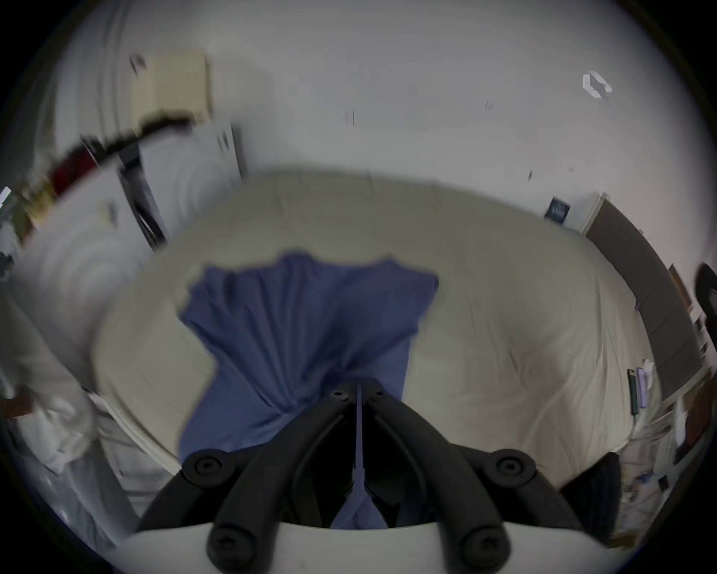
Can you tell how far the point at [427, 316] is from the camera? Approximately 0.299m.
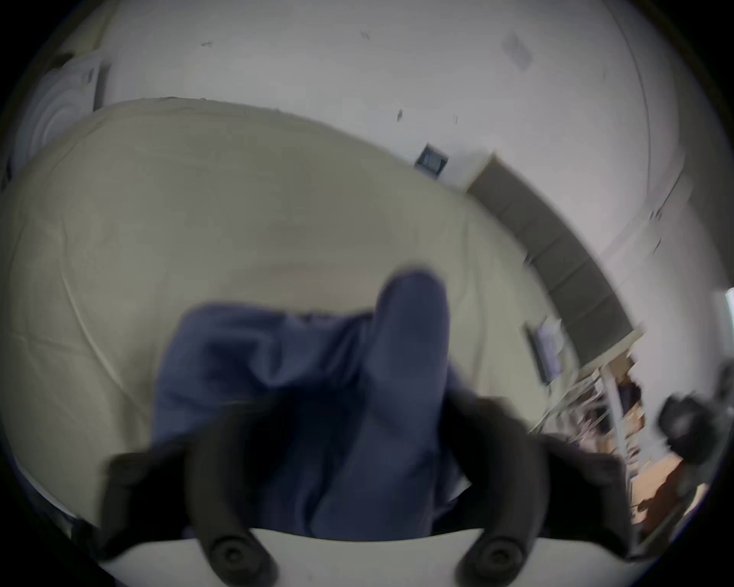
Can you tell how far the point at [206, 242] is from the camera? Approximately 0.227m.
